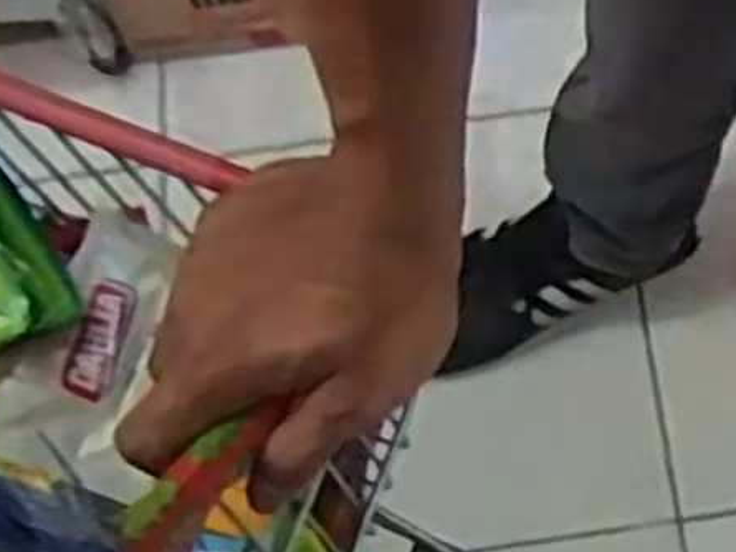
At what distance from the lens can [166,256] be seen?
62.1cm

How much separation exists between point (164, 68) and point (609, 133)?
47.7 cm

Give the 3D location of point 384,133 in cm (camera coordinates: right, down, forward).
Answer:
(0.6, -4.5, 43.0)

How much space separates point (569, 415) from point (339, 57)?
0.66 m

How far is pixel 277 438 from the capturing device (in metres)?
0.47

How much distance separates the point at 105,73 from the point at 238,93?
119 millimetres

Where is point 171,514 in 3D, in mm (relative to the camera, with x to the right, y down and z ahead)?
(-63, 78, 446)

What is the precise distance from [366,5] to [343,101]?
40 mm

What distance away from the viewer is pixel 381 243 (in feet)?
1.48

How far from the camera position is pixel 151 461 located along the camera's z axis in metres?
0.47

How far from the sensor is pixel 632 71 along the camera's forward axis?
0.88 m

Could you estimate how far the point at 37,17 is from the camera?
1.17 meters

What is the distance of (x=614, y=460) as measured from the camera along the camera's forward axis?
1.01 metres

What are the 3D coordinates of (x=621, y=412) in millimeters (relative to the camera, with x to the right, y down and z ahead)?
(198, 107, 1030)

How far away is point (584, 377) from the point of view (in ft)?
3.43

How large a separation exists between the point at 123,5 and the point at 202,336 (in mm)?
818

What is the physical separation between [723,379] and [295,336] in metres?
0.67

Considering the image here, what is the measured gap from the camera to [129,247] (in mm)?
618
